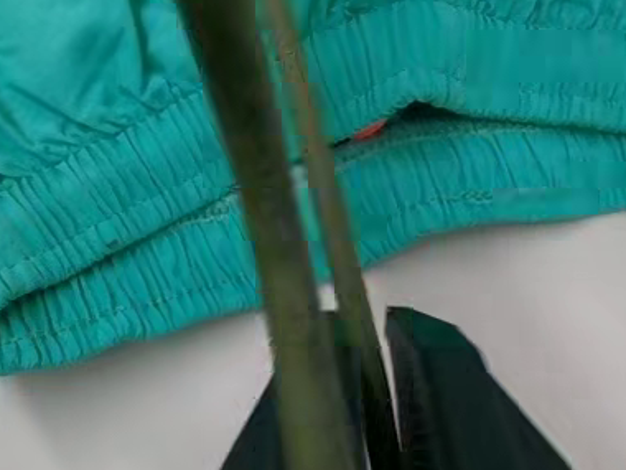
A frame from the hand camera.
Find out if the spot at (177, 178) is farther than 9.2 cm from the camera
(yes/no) Yes.
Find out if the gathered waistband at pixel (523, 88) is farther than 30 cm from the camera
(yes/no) No.
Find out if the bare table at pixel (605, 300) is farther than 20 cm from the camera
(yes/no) No.
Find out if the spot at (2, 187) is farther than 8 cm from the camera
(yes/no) Yes.
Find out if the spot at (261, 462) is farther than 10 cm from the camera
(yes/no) No.
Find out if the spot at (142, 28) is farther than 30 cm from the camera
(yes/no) No.
